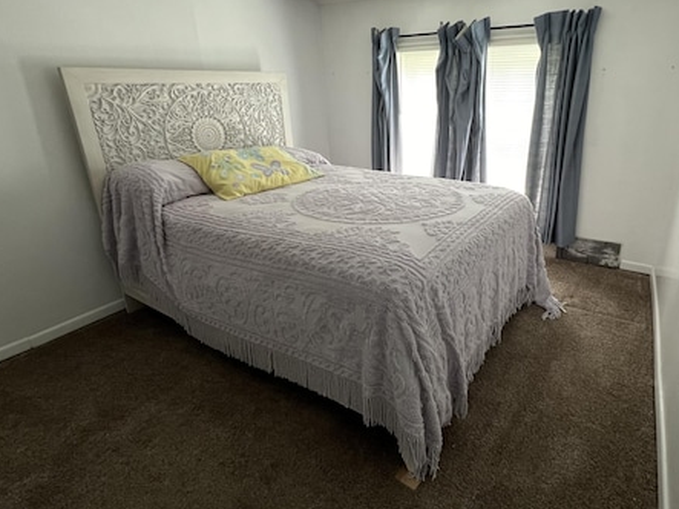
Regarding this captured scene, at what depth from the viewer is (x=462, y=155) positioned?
10.2ft

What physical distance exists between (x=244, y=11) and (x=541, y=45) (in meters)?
2.26

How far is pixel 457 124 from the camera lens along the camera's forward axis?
3.08 metres

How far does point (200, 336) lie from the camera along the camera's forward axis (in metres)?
2.22

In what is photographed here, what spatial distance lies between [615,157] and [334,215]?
2167 mm

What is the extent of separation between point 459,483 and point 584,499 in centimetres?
42

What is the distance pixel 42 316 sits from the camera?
2.48 metres

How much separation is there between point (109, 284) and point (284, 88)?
193cm

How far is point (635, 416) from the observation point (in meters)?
1.51

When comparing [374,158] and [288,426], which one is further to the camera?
[374,158]

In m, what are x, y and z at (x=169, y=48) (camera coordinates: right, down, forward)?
(-1.09, -1.37, 2.65)

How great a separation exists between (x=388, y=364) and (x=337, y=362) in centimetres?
25

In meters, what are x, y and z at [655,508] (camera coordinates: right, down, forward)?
(1.05, 0.84, 1.20)

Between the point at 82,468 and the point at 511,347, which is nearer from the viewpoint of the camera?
the point at 82,468

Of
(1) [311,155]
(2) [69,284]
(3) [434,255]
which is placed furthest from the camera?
(1) [311,155]

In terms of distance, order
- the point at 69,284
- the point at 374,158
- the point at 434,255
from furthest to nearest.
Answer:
the point at 374,158 > the point at 69,284 > the point at 434,255

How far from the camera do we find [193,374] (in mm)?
2094

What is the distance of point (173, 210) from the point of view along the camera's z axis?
219 cm

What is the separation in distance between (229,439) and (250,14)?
9.73 ft

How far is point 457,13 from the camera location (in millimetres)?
2852

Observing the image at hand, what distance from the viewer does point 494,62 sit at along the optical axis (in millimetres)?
2840

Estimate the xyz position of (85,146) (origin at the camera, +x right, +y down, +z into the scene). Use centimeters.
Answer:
(-137, -61, 233)

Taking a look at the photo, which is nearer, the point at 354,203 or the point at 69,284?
the point at 354,203
